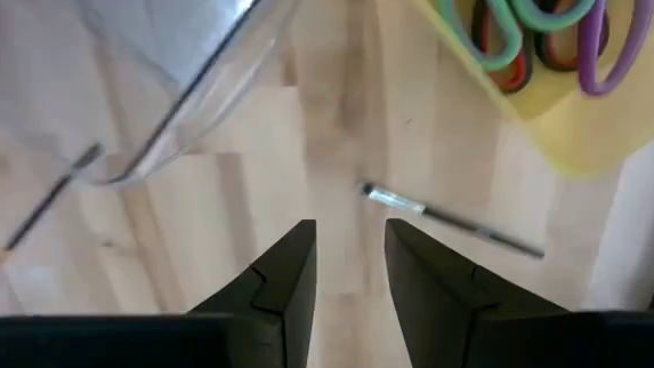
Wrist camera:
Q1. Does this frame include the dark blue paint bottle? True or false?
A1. False.

Q2. Check: the spot at column 524, row 183 nearer than 50 centimetres to camera? True or false?
A2. True.

